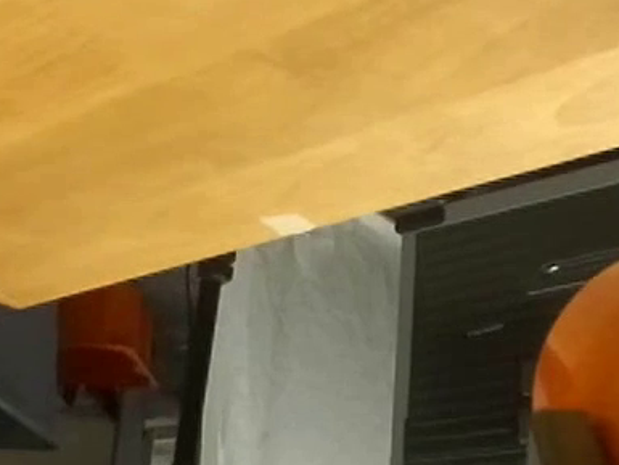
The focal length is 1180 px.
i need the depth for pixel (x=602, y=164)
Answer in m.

1.80 meters

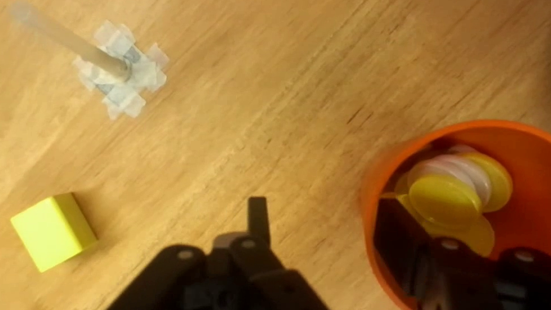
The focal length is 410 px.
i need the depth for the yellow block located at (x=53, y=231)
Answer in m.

0.21 meters

